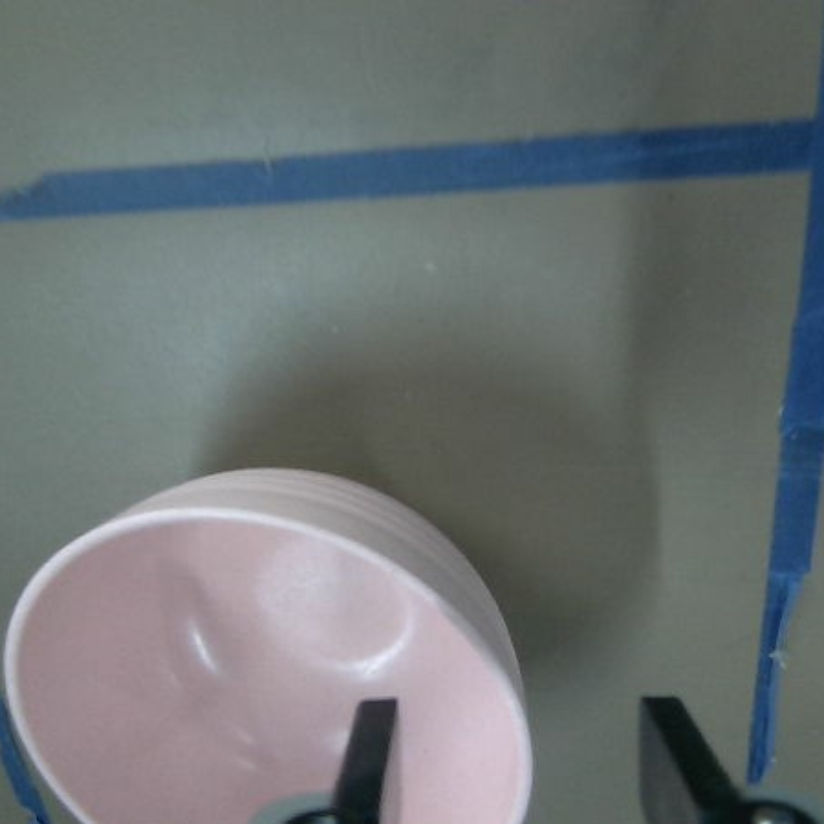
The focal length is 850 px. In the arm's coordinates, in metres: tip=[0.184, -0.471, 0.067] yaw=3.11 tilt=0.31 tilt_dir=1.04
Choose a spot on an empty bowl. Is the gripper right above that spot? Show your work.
Empty bowl: at (216, 678)
Spot straight below the gripper: (523, 716)
Gap right in the image ≈ -0.092 m
Gap up in the image ≈ -0.038 m (measured parallel to the ground, though from here the point appears above the landing spot)
Image right, in the arm's axes = (cos(yaw), sin(yaw)) = (cos(3.11), sin(3.11)) = (-1.000, 0.032)
Image up, in the arm's axes = (-sin(yaw), cos(yaw)) = (-0.032, -1.000)
Move = gap right × image right + gap up × image up = -0.092 × (-1.000, 0.032) + (-0.038) × (-0.032, -1.000) = (0.093, 0.035) m
Goal = tip + move = (0.184, -0.471) + (0.093, 0.035) = (0.277, -0.436) m
Distance to move = √(0.093² + 0.035²) = 0.099 m
Lined up (within 0.02 m)? 0.099 ≥ 0.02, so no
